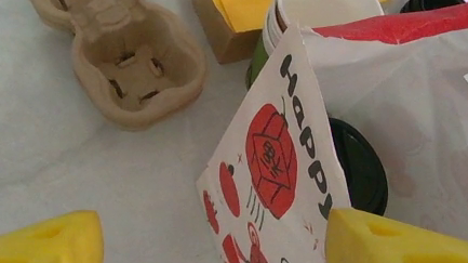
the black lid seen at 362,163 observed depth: 288 millimeters
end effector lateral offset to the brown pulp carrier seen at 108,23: Left by 89 millimeters
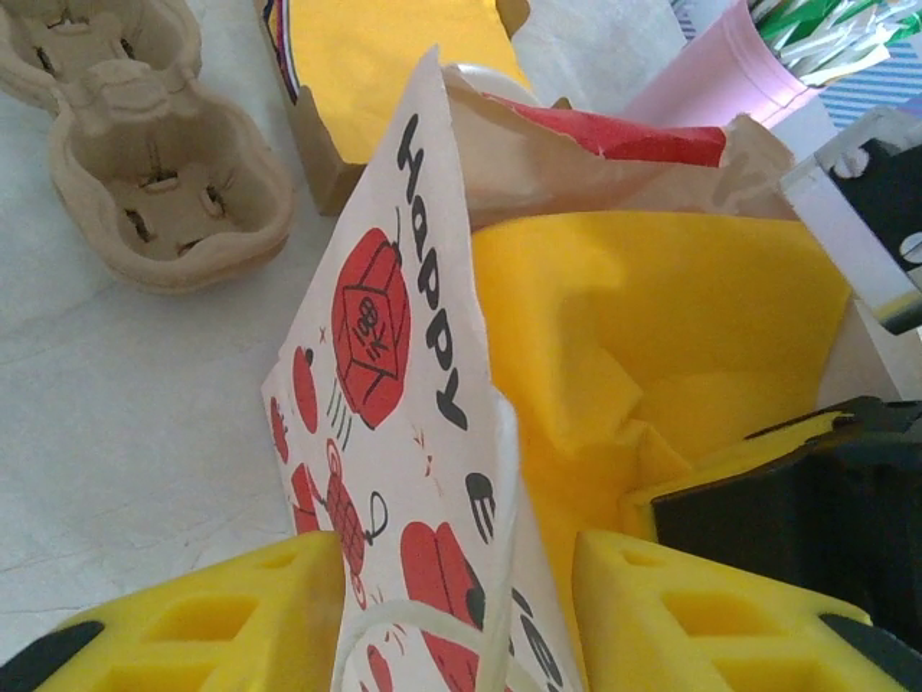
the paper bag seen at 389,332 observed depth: 144 millimeters
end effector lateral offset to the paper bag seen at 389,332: Left by 17 millimeters
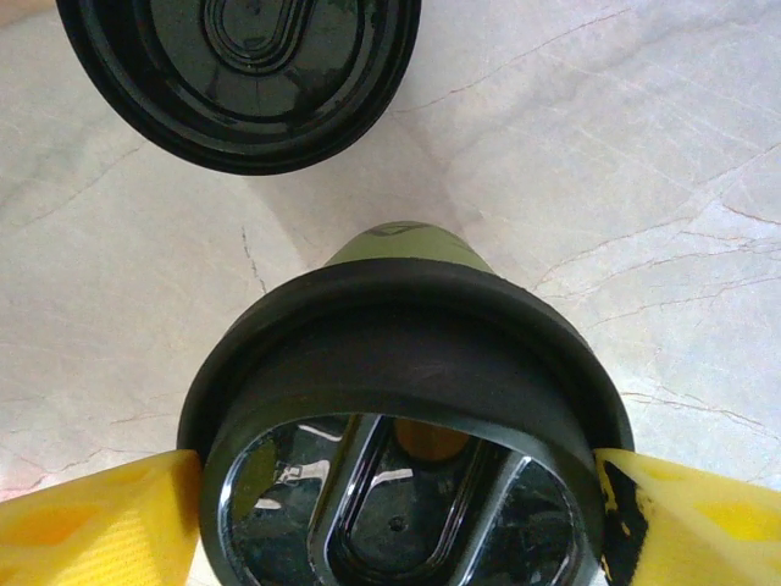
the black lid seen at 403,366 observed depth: 70 millimeters
